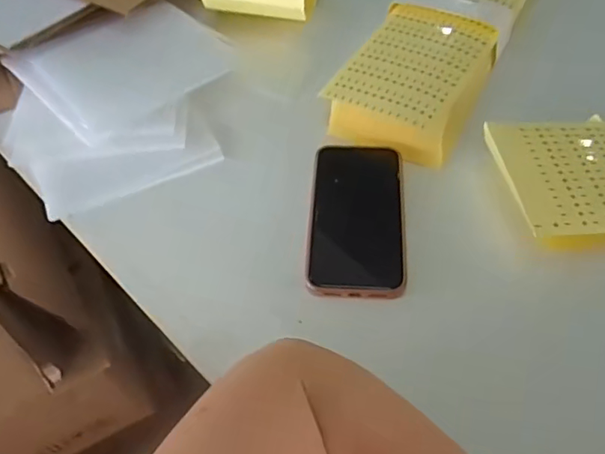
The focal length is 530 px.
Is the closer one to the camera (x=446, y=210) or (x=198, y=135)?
(x=446, y=210)

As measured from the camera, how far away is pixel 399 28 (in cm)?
53.8

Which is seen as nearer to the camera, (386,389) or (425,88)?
(386,389)

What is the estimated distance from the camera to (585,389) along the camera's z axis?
0.367 meters

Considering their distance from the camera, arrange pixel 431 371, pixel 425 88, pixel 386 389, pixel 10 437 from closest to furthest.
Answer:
1. pixel 386 389
2. pixel 431 371
3. pixel 425 88
4. pixel 10 437

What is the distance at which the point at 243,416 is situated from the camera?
0.238m

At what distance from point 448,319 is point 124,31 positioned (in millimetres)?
423

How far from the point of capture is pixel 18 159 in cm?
49.7

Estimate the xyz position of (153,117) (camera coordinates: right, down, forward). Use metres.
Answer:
(-0.140, -0.103, 0.507)

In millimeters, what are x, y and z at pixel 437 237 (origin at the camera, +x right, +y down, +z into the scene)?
(114, 9, 446)

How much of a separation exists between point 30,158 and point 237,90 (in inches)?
7.98

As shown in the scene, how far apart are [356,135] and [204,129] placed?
5.71 inches

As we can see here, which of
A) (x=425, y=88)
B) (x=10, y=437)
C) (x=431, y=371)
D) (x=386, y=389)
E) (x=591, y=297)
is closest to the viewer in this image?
(x=386, y=389)

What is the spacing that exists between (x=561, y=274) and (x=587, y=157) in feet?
0.387

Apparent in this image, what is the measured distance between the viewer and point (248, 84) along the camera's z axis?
0.546 metres

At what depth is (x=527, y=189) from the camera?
40.9cm

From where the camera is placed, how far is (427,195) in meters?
0.453

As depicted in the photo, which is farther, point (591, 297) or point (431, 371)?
point (431, 371)

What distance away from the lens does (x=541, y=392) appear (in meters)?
0.376

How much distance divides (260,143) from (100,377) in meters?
0.472

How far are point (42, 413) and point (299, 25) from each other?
1.984ft

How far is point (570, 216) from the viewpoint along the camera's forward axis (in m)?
0.399

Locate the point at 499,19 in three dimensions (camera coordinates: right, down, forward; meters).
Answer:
(0.204, -0.214, 0.548)
